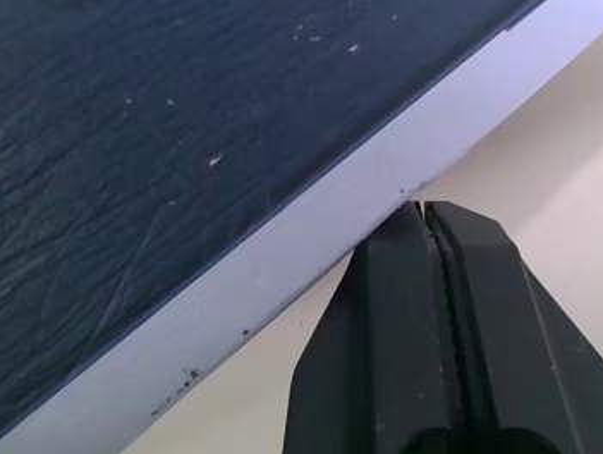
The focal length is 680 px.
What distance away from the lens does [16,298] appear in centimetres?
8.1

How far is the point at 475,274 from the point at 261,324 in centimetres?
2.6

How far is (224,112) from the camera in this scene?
8.7 cm

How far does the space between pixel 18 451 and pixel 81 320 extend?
1.5cm

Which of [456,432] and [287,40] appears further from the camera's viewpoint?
[287,40]

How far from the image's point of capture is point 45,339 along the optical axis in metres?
0.080

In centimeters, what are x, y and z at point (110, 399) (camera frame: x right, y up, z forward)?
(-2.2, -2.0, 8.1)

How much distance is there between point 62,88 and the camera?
8.4cm

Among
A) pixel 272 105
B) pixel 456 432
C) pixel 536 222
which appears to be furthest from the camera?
pixel 536 222

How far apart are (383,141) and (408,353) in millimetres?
31

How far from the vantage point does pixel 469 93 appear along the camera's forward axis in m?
0.090

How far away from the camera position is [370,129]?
8.8 centimetres

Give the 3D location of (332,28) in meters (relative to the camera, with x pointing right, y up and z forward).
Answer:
(0.004, 0.027, 0.089)

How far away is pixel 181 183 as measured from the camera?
0.277 feet

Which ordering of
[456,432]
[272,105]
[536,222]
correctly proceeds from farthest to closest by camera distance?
[536,222] > [272,105] > [456,432]

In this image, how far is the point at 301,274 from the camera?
83 millimetres

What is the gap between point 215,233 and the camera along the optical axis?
8.3cm

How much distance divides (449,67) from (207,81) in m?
0.032

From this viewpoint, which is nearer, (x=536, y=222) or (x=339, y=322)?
(x=339, y=322)

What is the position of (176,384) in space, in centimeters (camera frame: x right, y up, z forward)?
(-1.4, -1.8, 8.2)

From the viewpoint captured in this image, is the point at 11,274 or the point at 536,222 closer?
the point at 11,274

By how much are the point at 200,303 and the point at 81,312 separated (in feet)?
0.044
